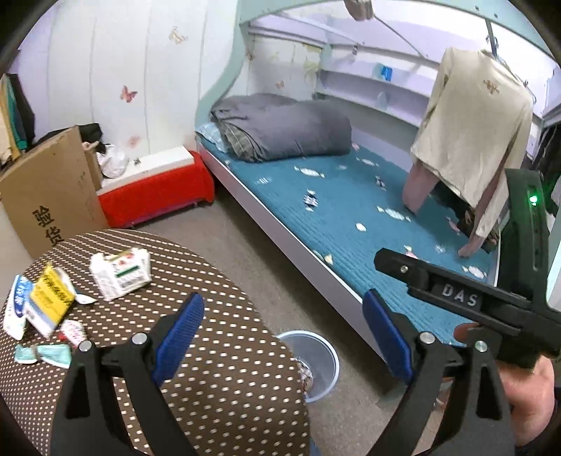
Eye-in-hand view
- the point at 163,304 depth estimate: 21.9 cm
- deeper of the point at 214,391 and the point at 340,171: the point at 340,171
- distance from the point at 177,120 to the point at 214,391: 163.4 cm
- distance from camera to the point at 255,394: 16.2 cm
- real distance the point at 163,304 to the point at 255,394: 14.6 cm
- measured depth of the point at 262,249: 125.8 cm
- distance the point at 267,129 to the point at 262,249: 68.8 cm
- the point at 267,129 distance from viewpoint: 108.6 cm
